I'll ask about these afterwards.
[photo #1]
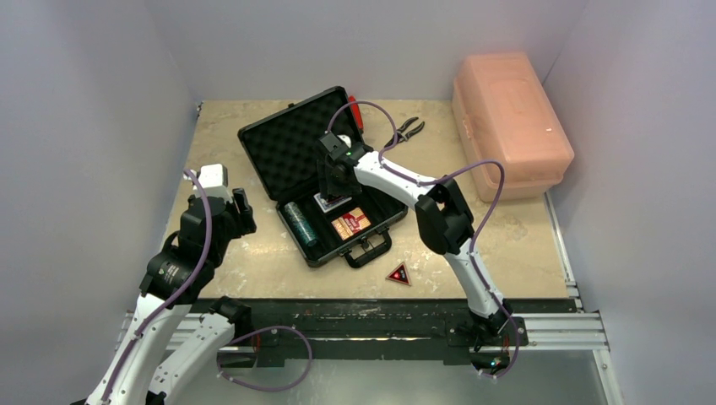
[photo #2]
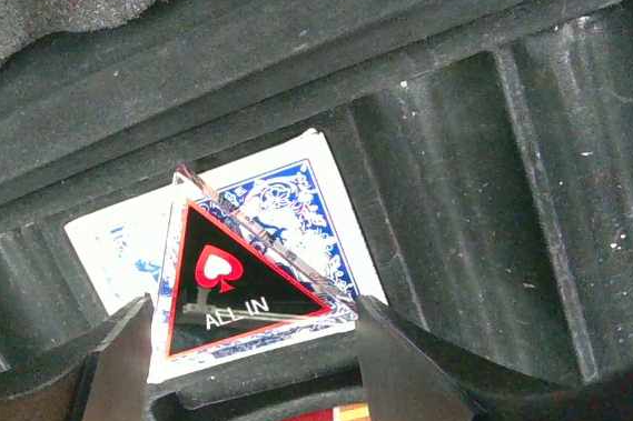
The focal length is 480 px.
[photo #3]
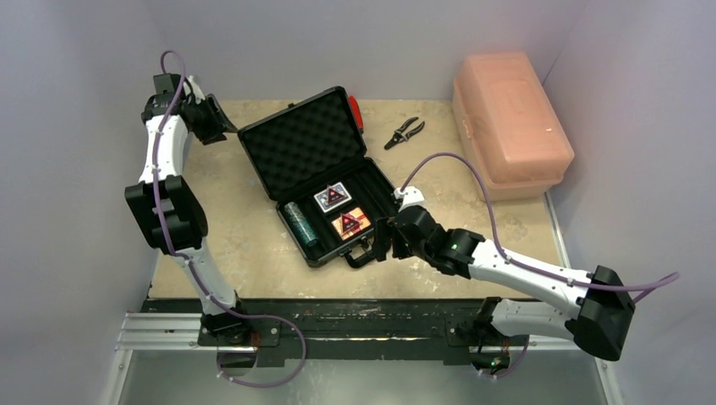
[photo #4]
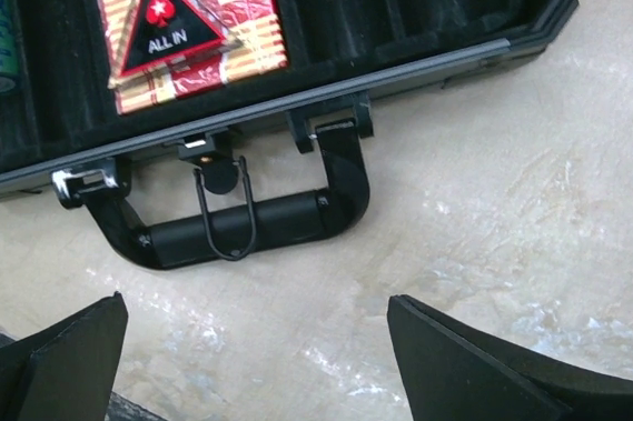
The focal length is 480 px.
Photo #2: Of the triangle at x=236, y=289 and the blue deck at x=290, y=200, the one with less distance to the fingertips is the triangle.
